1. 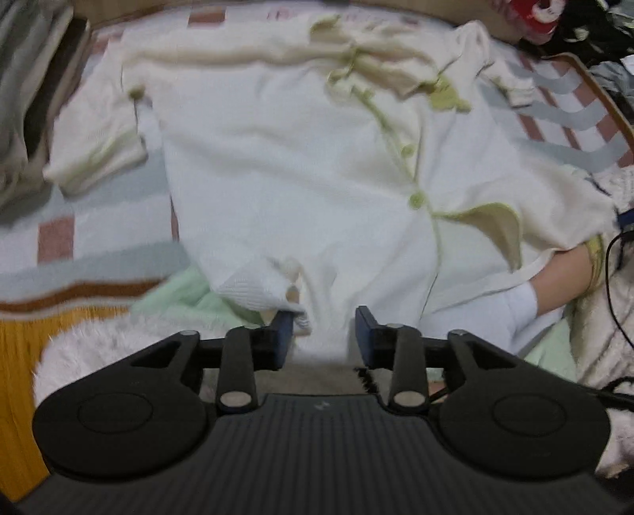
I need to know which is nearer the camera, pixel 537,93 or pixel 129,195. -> Pixel 129,195
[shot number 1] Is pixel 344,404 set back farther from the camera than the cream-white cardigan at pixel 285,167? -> No
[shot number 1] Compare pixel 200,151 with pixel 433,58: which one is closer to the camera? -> Pixel 200,151
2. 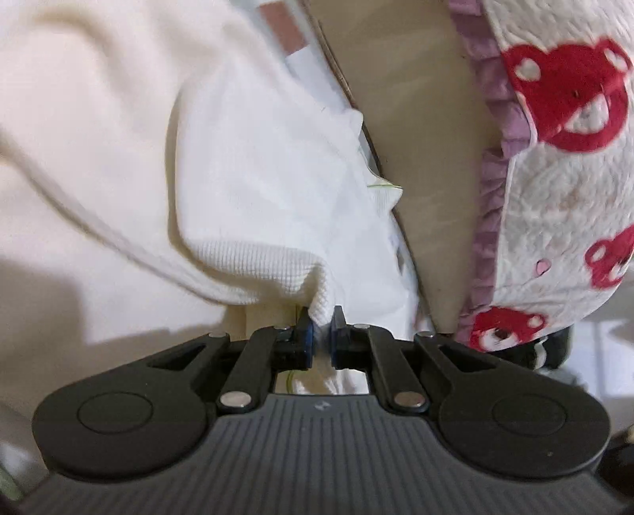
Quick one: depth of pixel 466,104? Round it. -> Around 37 centimeters
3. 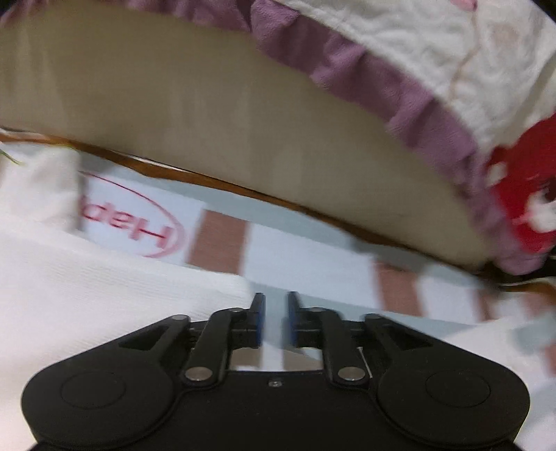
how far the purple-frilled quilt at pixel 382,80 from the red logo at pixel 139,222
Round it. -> Around 24 centimeters
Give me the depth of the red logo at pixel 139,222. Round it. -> Around 20 centimeters
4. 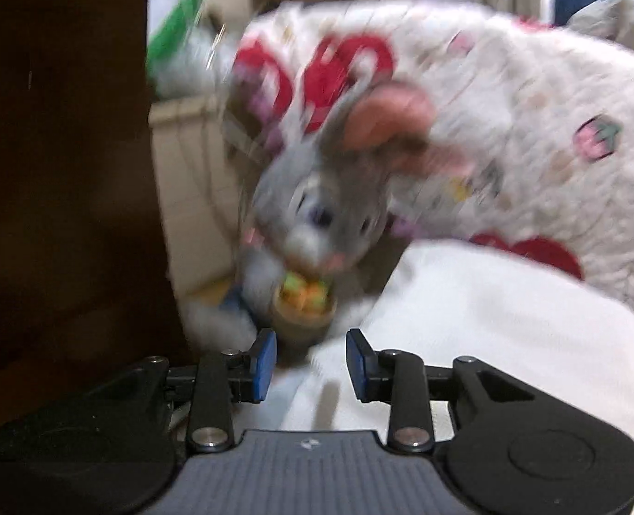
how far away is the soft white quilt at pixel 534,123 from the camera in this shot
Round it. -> Around 42 centimeters
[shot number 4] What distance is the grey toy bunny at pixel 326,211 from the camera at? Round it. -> Around 46 centimeters
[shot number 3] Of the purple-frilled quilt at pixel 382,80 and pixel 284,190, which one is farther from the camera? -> Pixel 284,190
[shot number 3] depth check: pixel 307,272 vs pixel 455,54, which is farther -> Pixel 307,272
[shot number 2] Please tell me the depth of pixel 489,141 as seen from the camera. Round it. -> Around 39 centimeters
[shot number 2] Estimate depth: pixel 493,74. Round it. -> Around 30 centimeters
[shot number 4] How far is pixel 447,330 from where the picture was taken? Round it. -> Around 24 centimeters
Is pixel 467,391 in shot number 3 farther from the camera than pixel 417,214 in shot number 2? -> No
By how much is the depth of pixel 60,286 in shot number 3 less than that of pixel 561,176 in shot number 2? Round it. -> 25 centimeters
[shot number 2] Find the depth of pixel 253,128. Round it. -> Around 19 centimeters
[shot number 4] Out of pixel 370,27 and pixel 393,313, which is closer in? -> Pixel 393,313
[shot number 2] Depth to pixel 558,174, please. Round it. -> Around 38 centimeters
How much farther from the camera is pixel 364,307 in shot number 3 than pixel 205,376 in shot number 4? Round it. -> 14 centimeters
